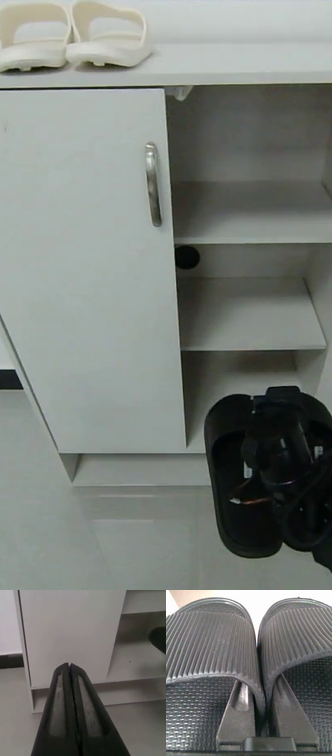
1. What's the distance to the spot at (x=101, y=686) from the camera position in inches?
28.7
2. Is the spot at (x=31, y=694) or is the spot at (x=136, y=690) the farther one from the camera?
spot at (x=136, y=690)
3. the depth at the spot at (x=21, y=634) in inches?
17.5
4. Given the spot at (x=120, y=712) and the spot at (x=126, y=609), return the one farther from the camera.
spot at (x=120, y=712)
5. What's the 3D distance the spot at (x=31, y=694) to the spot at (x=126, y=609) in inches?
13.0
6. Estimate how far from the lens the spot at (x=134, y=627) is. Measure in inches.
30.6
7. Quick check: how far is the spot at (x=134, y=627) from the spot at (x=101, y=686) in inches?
9.4
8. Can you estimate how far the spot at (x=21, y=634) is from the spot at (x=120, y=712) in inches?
16.7
